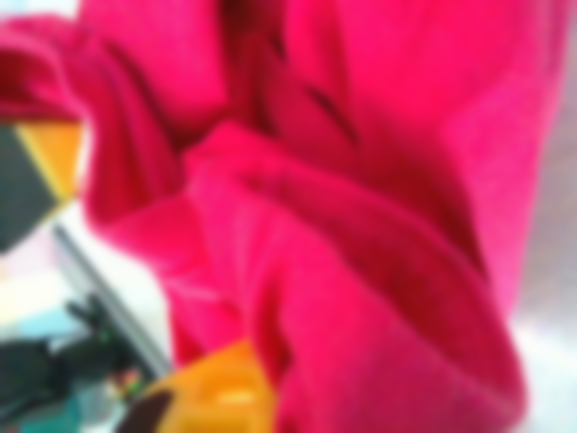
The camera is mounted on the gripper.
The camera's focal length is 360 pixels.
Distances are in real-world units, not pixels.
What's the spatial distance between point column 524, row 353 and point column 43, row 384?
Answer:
44.6 cm
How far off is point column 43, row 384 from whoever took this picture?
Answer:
37.6 cm
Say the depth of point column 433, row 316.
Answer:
7.9 cm
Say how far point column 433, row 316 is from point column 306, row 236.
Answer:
3.5 cm
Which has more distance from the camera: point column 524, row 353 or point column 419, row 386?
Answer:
point column 524, row 353
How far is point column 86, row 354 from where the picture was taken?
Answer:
42.1 cm
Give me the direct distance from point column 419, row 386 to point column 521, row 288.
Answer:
7.7 cm
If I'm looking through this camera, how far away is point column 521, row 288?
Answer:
11.2 cm
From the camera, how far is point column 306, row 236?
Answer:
7.0 cm
